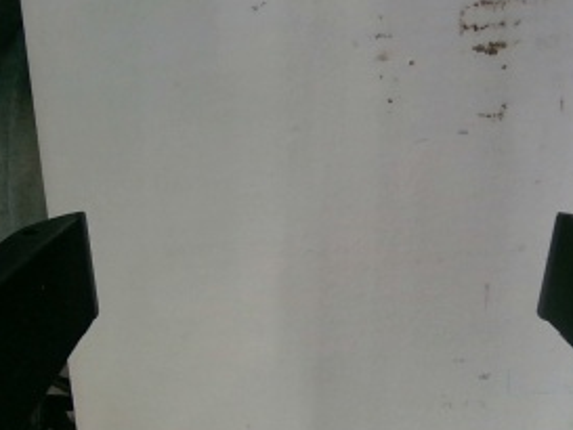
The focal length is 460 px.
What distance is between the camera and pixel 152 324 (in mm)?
254

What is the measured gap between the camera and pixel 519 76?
23.1 cm

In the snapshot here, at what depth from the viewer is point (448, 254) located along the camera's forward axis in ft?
0.812

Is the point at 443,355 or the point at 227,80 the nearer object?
the point at 227,80

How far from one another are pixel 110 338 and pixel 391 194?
6.88 inches

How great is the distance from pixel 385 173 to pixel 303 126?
49mm

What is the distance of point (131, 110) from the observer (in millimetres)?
234

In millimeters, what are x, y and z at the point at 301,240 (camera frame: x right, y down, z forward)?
(8, 13, 246)

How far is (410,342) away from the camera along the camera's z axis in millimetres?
256

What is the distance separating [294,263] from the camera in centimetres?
24.8

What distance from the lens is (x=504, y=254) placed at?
24.8 cm

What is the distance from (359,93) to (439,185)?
0.209ft

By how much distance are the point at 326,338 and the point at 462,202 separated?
0.342 feet

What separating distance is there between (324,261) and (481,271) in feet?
0.279

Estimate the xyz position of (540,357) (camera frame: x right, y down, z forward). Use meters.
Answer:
(0.141, 0.079, 0.258)

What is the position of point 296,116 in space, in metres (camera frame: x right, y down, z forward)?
(0.005, -0.051, 0.234)

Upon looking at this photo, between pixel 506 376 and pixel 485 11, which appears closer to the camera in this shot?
pixel 485 11

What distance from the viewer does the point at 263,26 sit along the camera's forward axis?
22.6 centimetres

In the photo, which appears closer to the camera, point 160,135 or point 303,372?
point 160,135

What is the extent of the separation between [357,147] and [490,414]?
0.170 metres

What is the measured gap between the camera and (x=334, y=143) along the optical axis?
0.237 metres
